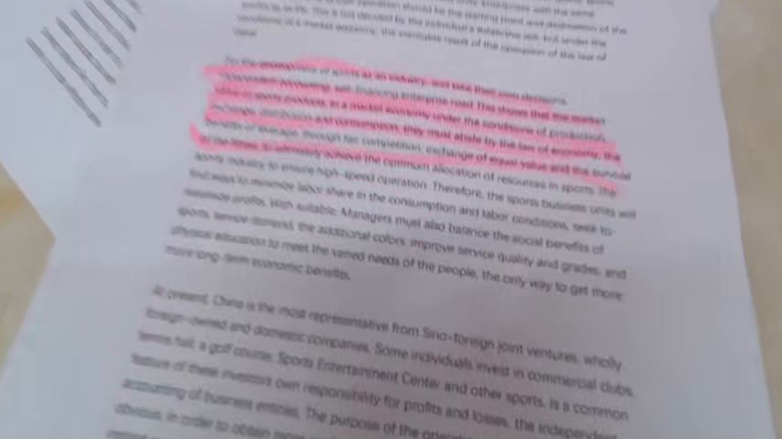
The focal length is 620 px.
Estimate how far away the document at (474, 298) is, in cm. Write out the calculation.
Real span: about 22.5 cm
Edges: (35, 298), (749, 298)
Span in pixels = 749 - 35 = 714 px
Depth = focal length * real span / span in pixels = 620 * 22.5 / 714 = 19.5 cm
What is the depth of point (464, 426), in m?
0.18
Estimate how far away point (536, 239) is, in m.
0.20
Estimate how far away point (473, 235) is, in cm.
20.4
